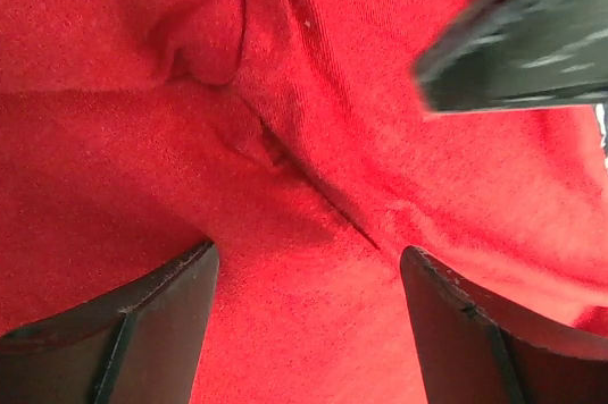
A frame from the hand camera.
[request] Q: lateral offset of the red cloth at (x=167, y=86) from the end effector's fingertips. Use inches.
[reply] 1.5in to the left, more or less.
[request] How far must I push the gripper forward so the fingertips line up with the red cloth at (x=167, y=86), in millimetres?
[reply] It's 20mm.
